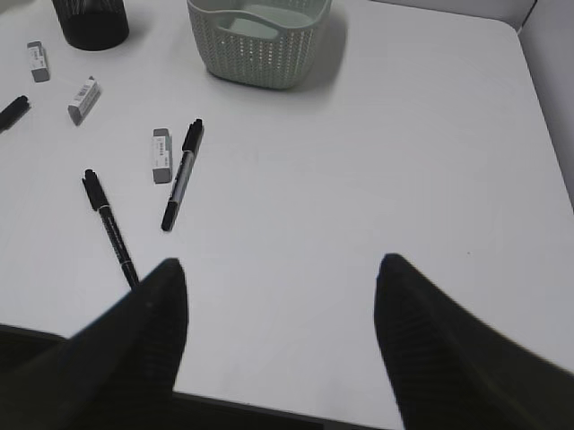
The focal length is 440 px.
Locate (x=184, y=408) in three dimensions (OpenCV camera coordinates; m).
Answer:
(-0.073, 0.148, 0.311)

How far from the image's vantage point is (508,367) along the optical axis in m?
0.070

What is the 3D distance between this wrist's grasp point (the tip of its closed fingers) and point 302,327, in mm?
235

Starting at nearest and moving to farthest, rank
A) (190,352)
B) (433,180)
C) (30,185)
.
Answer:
(190,352) < (30,185) < (433,180)

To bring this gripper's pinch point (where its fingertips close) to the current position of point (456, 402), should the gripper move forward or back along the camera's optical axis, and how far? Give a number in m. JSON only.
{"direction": "back", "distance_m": 0.049}

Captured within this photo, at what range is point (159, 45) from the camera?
55.3cm

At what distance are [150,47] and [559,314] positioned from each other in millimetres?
519

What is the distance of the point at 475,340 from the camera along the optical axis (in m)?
0.078

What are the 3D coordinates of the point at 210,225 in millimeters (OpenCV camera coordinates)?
(-70, 24, 395)

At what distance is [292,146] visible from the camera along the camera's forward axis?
1.520 ft

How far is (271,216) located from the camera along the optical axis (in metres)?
0.406

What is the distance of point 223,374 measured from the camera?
1.043 feet

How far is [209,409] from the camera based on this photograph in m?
0.311

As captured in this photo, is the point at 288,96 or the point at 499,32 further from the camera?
the point at 499,32

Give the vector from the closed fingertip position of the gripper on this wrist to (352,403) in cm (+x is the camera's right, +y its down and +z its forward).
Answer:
(4.7, 12.0, 19.2)

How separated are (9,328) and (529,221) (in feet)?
1.491

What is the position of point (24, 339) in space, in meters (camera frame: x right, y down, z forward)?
(-0.192, 0.103, 0.323)

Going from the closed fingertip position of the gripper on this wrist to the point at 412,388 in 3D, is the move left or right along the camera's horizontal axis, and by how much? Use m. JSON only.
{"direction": "right", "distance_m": 0.028}

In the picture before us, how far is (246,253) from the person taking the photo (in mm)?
380

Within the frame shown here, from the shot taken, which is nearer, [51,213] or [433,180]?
[51,213]

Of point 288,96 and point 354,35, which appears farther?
point 354,35

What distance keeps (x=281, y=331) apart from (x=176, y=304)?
247mm

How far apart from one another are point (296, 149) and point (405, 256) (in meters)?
0.158

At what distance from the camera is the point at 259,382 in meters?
0.316

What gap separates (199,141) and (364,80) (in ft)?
0.730

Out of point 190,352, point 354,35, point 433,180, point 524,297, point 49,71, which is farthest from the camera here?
point 354,35

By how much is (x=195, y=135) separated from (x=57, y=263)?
0.174 m
